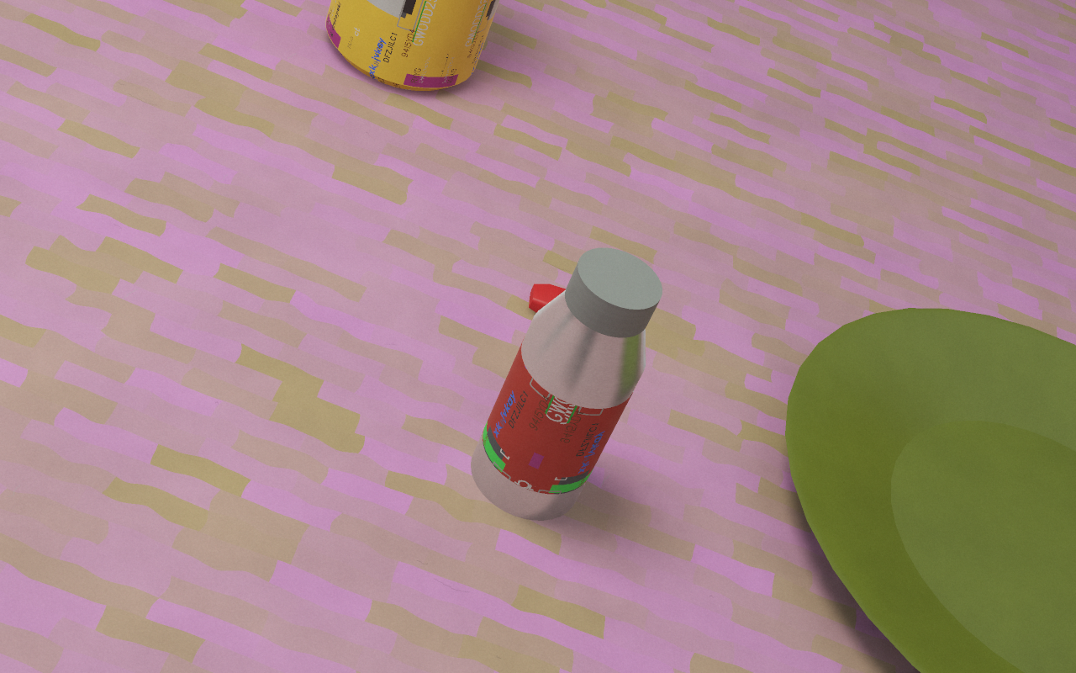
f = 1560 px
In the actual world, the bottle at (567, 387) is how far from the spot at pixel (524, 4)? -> about 37.0 cm
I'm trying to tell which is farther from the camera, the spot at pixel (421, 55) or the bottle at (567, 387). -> the spot at pixel (421, 55)
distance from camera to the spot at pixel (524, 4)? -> about 83.5 cm
